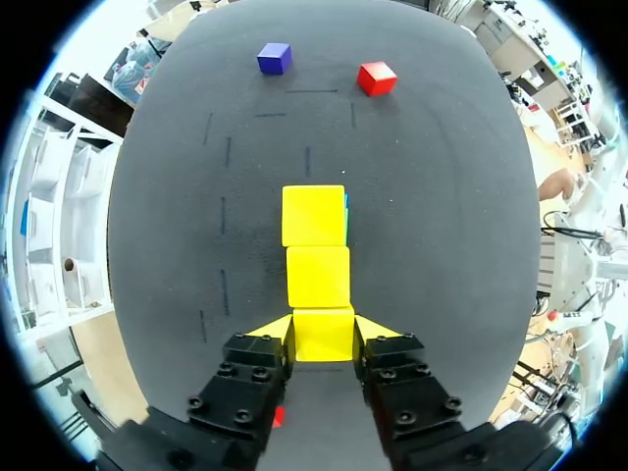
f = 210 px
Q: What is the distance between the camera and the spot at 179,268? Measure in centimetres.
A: 18.2 cm.
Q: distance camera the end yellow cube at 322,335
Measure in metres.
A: 0.098 m.
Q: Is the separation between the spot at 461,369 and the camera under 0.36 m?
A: Yes.
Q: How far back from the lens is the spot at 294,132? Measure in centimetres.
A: 18.7 cm.
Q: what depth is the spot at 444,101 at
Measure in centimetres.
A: 19.3 cm.
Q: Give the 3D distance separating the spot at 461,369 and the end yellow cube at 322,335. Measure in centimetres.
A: 24.6 cm.
